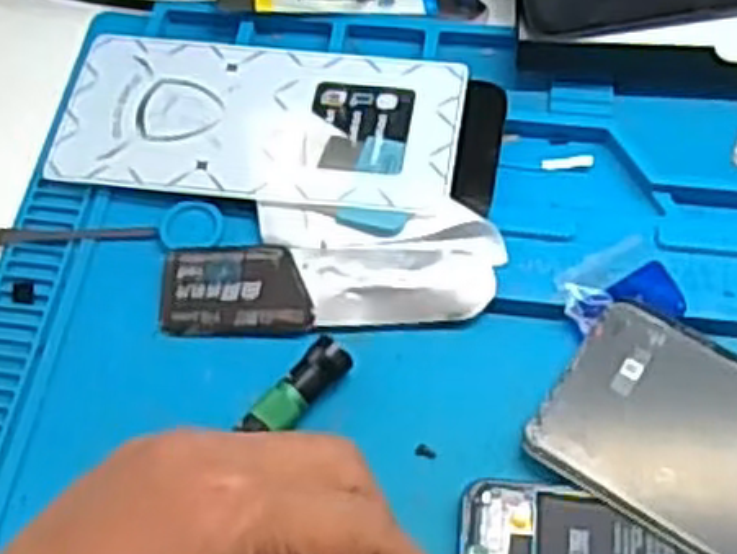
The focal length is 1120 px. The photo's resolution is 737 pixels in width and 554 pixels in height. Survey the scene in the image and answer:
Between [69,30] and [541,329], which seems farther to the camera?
[69,30]

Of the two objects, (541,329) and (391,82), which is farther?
(391,82)

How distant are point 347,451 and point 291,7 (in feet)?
0.73

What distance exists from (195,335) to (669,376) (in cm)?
16.8

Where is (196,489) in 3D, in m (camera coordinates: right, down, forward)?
(-0.043, 0.053, 0.288)

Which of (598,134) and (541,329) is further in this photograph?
(598,134)

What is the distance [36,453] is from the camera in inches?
15.33

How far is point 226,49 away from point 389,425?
0.18m

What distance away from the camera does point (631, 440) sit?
14.77 inches

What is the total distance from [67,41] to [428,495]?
25.8 centimetres

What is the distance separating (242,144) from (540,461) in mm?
169

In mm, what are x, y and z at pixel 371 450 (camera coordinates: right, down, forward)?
(1, 58, 383)

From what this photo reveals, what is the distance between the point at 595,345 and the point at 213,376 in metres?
0.14

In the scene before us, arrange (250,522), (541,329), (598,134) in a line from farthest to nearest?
(598,134), (541,329), (250,522)

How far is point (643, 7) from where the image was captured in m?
0.46

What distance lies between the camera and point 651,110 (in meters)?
0.46

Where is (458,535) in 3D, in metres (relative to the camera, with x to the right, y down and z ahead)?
(0.029, 0.083, 0.366)

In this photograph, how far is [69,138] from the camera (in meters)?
0.45

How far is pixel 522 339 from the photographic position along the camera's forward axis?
401 millimetres

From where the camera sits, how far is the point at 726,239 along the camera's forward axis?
0.41 meters

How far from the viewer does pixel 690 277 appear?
15.99 inches

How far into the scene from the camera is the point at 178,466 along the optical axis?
0.30m

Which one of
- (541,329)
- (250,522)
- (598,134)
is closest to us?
(250,522)
